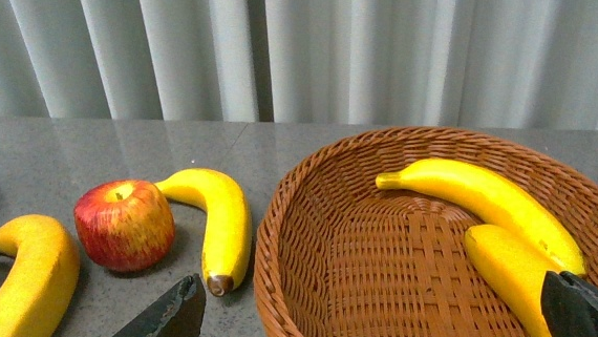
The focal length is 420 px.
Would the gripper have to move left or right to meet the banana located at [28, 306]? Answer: Left
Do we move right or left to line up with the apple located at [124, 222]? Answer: Left
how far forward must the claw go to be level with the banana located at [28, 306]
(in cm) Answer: 11.5cm
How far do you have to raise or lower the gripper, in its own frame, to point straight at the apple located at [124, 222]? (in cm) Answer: Down by 10.8cm
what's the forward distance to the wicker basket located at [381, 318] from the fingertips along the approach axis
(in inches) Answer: 5.0in
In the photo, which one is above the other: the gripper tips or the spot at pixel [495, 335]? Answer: The gripper tips
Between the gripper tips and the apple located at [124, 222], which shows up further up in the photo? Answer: The apple located at [124, 222]
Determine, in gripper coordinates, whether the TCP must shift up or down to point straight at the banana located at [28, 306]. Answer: Down
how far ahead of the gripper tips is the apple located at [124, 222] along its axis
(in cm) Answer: 18.2cm
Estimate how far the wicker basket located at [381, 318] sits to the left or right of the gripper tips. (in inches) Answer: Right by 1.1in
